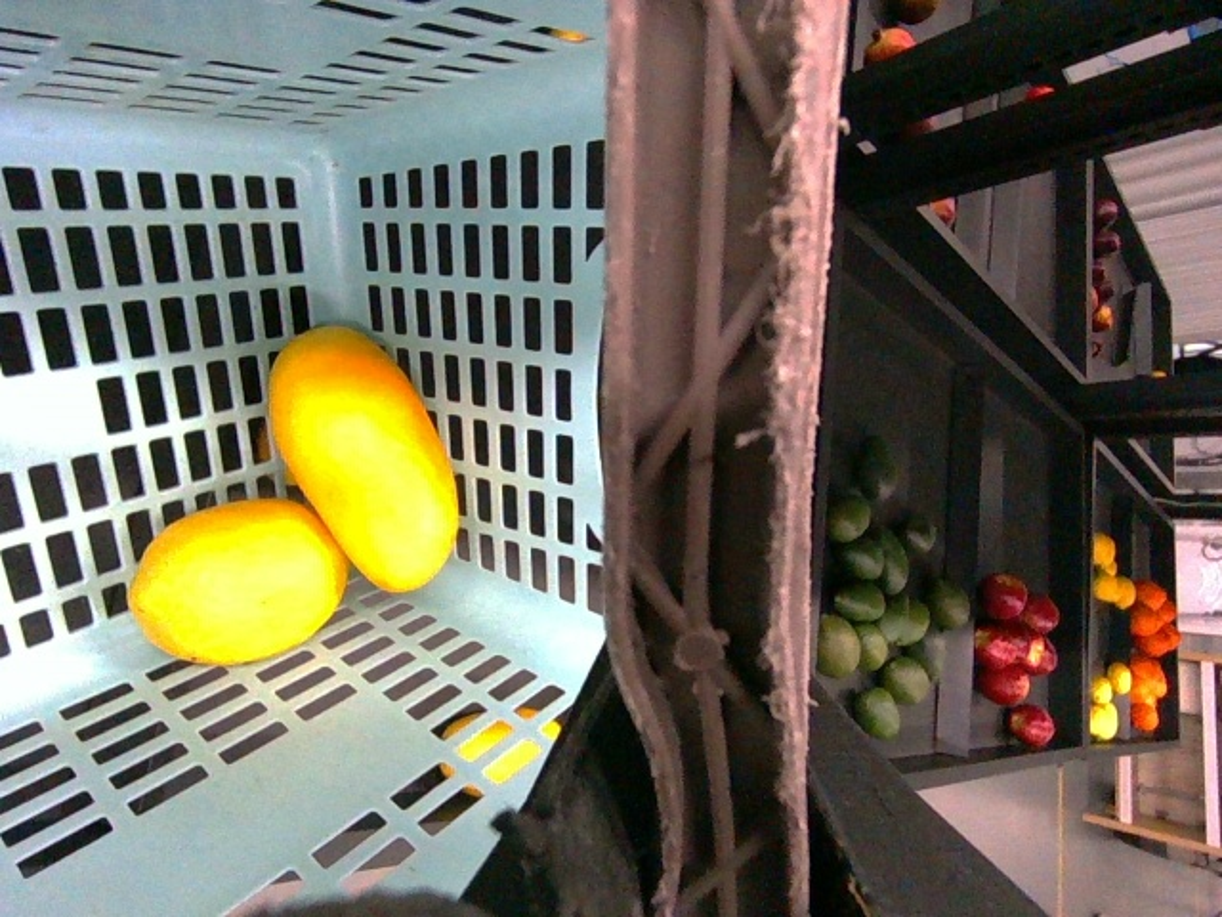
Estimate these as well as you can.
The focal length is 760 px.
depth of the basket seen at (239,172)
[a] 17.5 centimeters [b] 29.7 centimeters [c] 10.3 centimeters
[b] 29.7 centimeters
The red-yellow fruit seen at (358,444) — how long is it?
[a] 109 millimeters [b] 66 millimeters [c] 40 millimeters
[a] 109 millimeters
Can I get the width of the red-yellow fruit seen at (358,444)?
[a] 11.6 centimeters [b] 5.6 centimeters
[b] 5.6 centimeters
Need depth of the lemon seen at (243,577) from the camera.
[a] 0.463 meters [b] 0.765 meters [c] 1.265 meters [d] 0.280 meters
[d] 0.280 meters
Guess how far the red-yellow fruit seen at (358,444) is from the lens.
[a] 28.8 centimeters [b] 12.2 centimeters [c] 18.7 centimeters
[a] 28.8 centimeters
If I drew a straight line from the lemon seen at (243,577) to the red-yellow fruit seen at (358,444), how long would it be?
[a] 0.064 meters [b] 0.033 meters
[a] 0.064 meters
